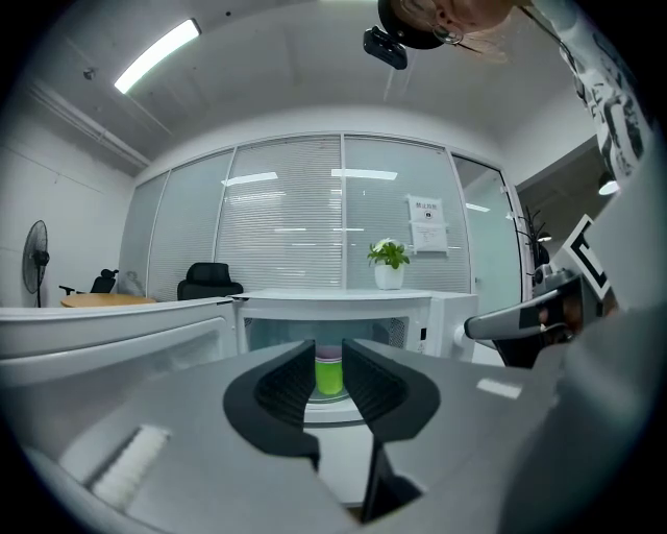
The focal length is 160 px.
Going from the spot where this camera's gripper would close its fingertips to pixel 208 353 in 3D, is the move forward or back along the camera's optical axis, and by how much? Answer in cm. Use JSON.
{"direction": "forward", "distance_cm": 4.6}

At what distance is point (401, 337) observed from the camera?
260 millimetres

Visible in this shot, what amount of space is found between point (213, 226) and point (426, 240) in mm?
1790

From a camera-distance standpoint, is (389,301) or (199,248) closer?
(389,301)

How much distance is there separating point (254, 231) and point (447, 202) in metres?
1.666

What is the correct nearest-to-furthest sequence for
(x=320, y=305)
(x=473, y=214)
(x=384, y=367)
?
(x=384, y=367) → (x=320, y=305) → (x=473, y=214)

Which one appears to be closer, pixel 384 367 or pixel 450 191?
pixel 384 367

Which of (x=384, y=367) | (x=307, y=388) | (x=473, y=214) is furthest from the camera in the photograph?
(x=473, y=214)

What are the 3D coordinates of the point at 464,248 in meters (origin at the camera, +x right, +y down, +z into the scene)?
(1.164, -0.134, 1.118)

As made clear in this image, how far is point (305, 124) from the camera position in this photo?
1253 mm

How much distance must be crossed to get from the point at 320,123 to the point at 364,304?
178.3 cm

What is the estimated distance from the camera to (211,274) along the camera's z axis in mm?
975

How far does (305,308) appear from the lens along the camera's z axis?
23.6cm

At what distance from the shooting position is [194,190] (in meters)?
1.220

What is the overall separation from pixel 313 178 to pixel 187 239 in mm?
1292

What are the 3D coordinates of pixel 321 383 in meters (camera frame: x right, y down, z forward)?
(-0.017, 0.229, 0.259)

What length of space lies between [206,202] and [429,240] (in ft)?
6.527

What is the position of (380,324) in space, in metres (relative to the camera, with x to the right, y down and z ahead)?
(0.125, 0.150, 0.363)

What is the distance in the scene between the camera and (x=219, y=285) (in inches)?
38.54

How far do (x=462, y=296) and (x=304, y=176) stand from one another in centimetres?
132.6

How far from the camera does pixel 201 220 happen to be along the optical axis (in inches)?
46.39

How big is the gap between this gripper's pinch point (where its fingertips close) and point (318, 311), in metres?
0.131

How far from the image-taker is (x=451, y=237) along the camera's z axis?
3.699 feet

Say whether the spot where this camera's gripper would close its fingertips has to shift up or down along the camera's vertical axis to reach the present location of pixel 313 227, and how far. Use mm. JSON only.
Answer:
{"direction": "up", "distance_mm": 324}

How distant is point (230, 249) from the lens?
3.741 feet

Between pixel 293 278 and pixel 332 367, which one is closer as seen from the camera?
pixel 332 367

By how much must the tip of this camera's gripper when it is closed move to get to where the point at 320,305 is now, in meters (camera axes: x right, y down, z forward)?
(-0.023, 0.010, 0.127)
